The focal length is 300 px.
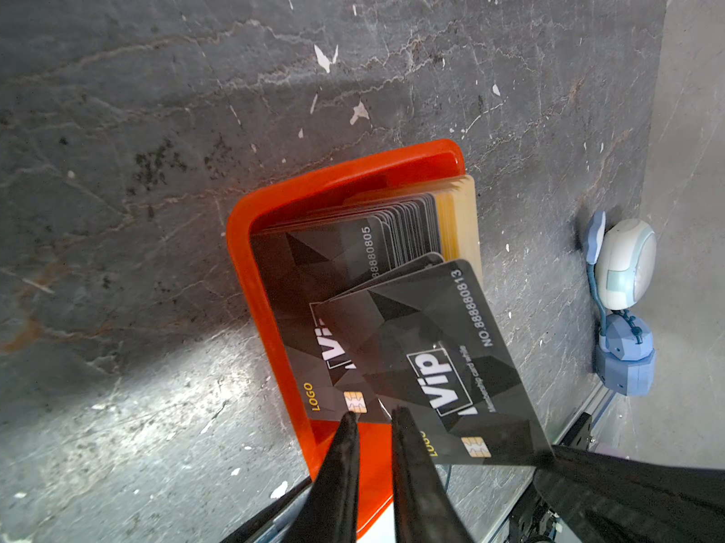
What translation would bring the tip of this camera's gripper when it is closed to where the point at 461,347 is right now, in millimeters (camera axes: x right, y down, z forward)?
(28, -23, 4)

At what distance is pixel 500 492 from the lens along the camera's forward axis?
11.88 inches

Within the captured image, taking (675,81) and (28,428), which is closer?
(28,428)

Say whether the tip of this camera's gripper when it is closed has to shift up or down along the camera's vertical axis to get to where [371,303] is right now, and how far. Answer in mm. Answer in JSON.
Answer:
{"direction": "up", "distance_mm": 36}

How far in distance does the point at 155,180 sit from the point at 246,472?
0.381 ft

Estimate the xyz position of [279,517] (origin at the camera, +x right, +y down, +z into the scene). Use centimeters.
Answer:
(-3.8, 10.5, 14.7)

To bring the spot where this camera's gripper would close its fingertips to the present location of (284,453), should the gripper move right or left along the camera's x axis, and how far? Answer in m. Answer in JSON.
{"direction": "left", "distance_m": 0.040}

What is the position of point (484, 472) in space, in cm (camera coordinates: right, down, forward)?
(10.9, 16.7, 27.3)

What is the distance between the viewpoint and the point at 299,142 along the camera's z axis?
0.406 feet

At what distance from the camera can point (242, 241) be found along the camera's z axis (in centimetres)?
7.9

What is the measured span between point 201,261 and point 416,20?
144mm

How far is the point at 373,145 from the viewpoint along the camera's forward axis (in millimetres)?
144

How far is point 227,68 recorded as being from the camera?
10.5 centimetres

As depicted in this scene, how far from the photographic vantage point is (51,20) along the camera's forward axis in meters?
0.081

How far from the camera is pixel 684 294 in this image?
458mm

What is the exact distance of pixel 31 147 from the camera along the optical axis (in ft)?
0.276

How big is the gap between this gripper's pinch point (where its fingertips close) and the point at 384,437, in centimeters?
5.3

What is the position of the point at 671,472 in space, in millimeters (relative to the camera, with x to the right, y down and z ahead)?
(97, 59, 93)

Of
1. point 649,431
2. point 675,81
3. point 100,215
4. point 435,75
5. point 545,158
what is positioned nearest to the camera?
point 100,215

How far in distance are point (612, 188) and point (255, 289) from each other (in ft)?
1.427

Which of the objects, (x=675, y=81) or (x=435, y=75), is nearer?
(x=435, y=75)

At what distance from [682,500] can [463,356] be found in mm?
71

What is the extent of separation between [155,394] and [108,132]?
3.19 inches

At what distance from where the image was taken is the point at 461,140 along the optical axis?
179 millimetres

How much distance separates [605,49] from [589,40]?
0.139 feet

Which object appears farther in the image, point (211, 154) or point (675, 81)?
point (675, 81)

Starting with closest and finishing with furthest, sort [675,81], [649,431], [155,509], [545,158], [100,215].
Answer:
1. [100,215]
2. [155,509]
3. [545,158]
4. [675,81]
5. [649,431]
